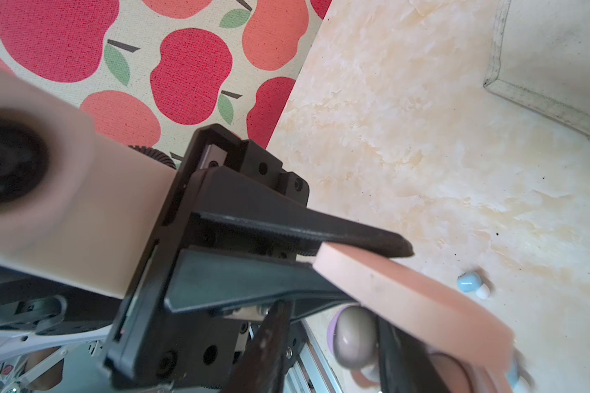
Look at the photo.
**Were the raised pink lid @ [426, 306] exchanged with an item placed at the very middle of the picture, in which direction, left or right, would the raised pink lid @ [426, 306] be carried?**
Left.

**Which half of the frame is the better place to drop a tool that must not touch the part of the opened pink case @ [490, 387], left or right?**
Left.

